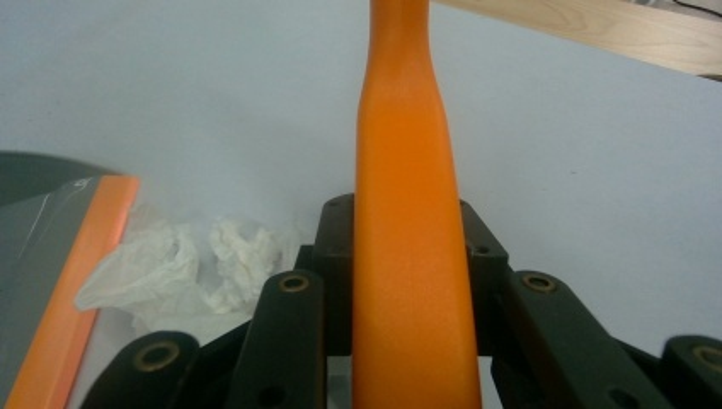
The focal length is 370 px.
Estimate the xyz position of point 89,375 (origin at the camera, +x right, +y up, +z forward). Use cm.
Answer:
(-10.2, -6.5, 13.8)

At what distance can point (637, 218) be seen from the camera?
0.519 feet

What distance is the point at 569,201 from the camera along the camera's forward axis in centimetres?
16.5

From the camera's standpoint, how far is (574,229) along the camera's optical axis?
0.517 feet

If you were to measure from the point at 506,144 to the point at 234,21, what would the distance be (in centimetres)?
20.4

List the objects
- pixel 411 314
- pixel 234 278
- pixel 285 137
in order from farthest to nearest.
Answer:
1. pixel 285 137
2. pixel 234 278
3. pixel 411 314

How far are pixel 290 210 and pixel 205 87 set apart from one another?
10.9 cm

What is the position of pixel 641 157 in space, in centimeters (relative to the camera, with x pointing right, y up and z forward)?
(13.4, 2.2, 17.5)

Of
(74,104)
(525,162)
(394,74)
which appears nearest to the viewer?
(394,74)

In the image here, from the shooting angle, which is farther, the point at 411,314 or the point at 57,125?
the point at 57,125

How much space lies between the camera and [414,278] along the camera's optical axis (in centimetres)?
7.2

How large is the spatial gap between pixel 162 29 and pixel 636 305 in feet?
1.041

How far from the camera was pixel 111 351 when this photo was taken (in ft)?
0.467

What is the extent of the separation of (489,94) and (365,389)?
0.600 ft

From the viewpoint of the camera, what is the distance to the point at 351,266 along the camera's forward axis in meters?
0.078

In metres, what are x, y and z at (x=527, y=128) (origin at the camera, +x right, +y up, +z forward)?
(0.086, 0.039, 0.190)

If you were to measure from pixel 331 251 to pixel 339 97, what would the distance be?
14.9 cm

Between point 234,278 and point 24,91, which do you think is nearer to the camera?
point 234,278

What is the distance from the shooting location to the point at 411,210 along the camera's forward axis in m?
0.080

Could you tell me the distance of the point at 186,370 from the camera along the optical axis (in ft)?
0.180

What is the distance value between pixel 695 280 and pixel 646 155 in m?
0.063

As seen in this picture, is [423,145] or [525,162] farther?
[525,162]

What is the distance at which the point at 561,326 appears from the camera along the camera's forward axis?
59 millimetres
